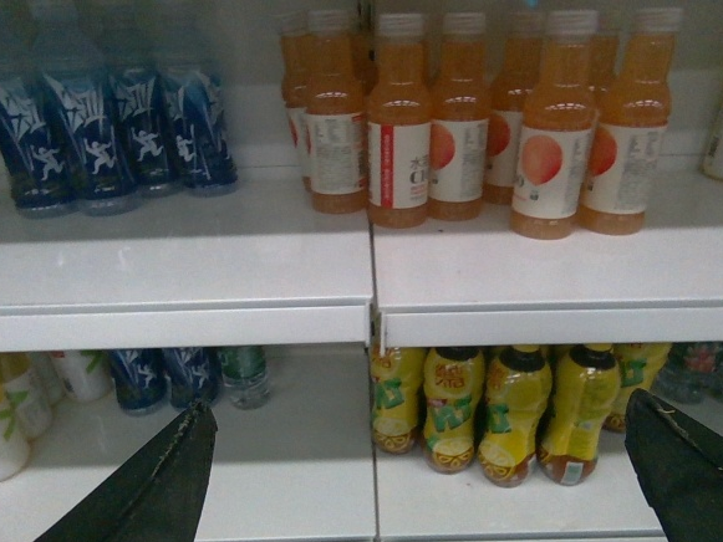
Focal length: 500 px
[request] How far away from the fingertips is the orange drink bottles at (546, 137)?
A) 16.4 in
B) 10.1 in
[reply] A)
